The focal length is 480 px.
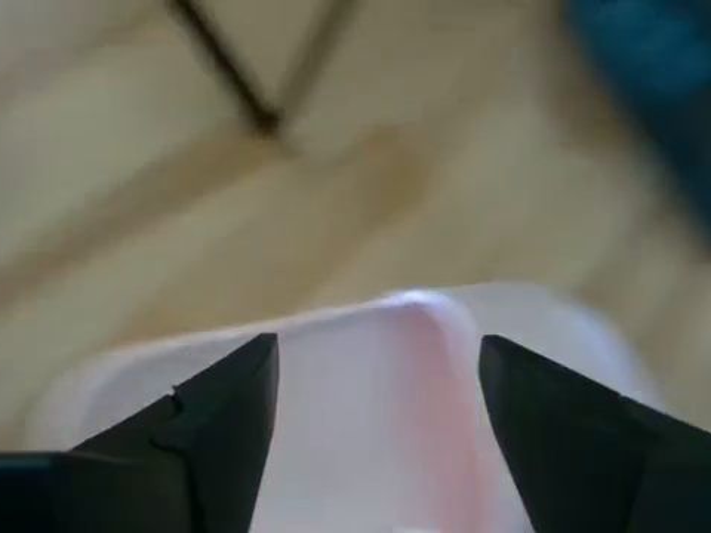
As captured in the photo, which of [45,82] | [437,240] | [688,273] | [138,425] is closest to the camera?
[138,425]

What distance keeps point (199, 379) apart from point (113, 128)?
0.491ft

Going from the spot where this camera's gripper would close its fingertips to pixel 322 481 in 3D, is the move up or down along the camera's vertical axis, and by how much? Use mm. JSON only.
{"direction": "down", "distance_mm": 69}

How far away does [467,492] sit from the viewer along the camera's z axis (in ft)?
0.718

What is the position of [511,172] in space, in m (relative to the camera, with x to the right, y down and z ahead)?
(0.082, -0.050, 0.257)

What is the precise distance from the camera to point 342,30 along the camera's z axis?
0.233 metres

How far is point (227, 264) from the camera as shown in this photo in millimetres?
195

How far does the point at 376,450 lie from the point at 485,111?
0.179 m

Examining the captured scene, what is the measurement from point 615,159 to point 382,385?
19.7 cm

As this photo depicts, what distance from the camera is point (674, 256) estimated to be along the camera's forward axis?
0.294 meters

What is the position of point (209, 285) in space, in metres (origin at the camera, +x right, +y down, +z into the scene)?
(-0.059, 0.007, 0.191)

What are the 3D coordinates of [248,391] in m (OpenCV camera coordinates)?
(-0.018, 0.021, 0.080)

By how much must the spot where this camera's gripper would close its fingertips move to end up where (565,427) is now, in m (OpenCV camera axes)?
(0.026, 0.004, -0.036)

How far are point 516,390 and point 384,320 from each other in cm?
13.0

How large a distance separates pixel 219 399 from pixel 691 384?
12.08 inches

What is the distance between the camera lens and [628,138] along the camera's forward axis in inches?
11.58

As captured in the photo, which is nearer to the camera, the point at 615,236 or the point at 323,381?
the point at 323,381

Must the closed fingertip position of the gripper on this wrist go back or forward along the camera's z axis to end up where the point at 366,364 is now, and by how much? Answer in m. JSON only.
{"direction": "forward", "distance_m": 0.101}

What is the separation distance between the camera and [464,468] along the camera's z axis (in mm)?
220

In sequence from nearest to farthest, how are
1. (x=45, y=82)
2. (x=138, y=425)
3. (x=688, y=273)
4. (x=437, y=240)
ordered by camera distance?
(x=138, y=425) → (x=45, y=82) → (x=437, y=240) → (x=688, y=273)

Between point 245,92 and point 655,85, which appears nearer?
point 245,92

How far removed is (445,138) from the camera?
24.5 cm

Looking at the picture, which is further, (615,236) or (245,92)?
(615,236)

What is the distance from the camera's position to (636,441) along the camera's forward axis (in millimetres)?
61

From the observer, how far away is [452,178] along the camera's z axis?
0.797 feet

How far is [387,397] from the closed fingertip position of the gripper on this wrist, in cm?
10.9

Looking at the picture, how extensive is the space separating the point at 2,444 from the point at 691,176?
1.191ft
